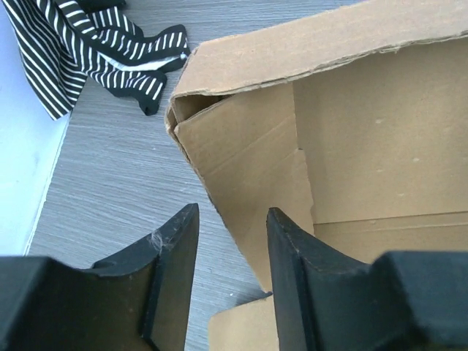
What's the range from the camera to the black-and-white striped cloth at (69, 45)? ~336 millimetres
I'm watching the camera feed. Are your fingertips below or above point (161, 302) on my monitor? Above
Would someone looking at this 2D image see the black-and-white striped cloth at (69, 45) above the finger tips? Yes
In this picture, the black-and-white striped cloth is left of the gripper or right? Left
